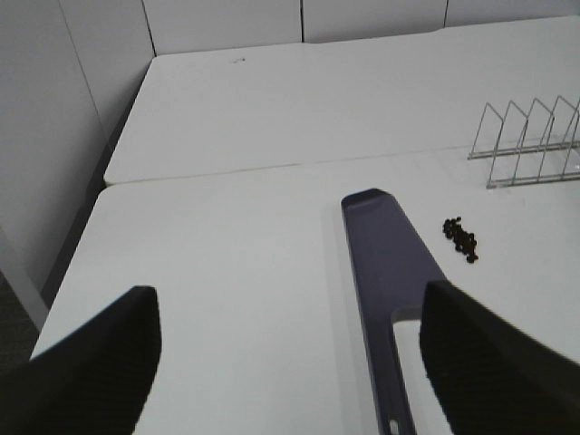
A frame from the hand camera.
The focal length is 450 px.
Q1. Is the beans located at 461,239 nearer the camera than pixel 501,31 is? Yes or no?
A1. Yes.

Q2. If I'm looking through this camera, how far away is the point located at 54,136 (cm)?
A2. 63 cm.

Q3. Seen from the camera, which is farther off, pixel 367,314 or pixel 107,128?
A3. Pixel 107,128.

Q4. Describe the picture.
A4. A white surface holds a long dark flat object, a small cluster of dark bits and a wire rack, with two dark blurry gripper fingers at the bottom.

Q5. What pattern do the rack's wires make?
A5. A row of pointed loops.

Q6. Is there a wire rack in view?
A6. Yes, a wire rack stands at the right side.

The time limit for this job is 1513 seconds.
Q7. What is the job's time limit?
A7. The time limit is 1513 seconds.

